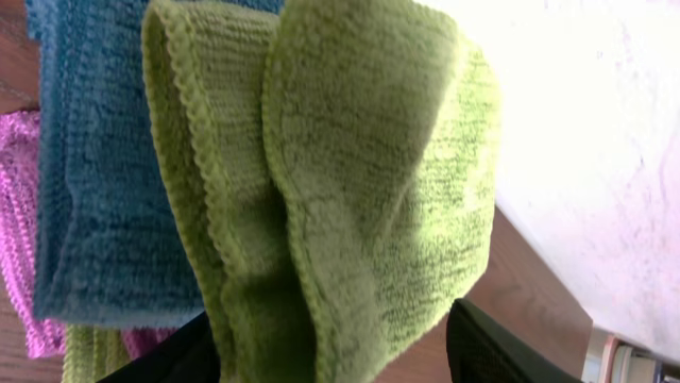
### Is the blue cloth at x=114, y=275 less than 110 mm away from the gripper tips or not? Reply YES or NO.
YES.

